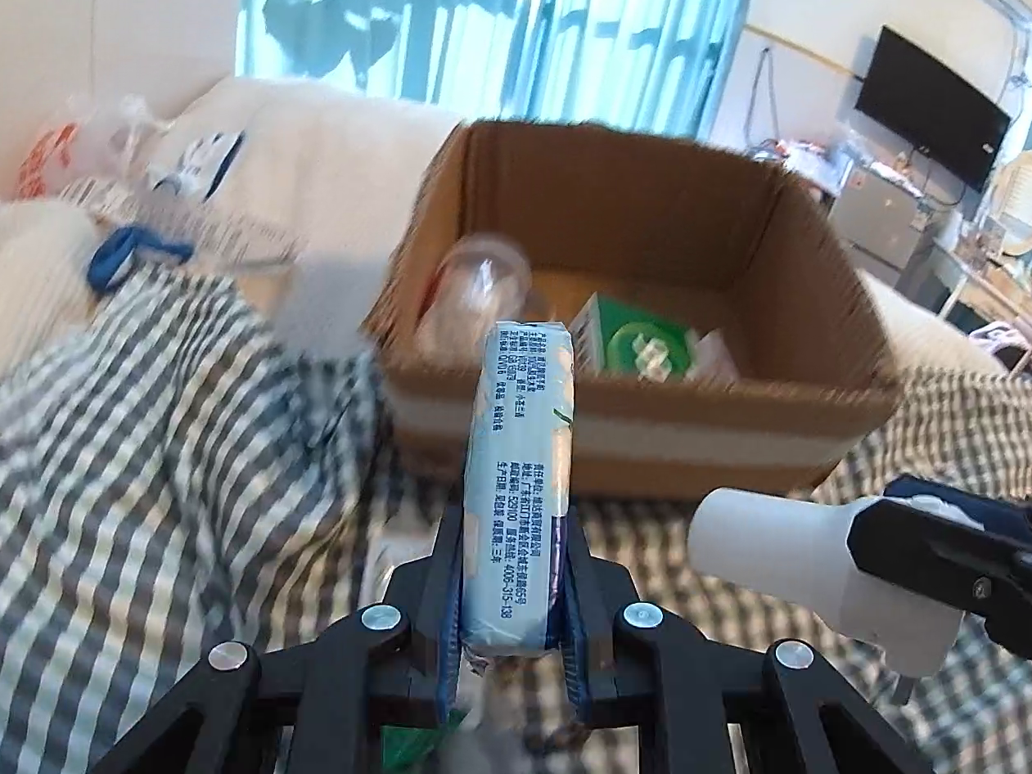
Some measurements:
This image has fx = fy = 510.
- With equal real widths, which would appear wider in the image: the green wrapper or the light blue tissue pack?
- The light blue tissue pack
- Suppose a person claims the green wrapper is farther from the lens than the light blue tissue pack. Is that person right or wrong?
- Right
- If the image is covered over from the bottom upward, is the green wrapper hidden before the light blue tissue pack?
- Yes
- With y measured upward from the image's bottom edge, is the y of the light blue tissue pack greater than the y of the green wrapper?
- Yes
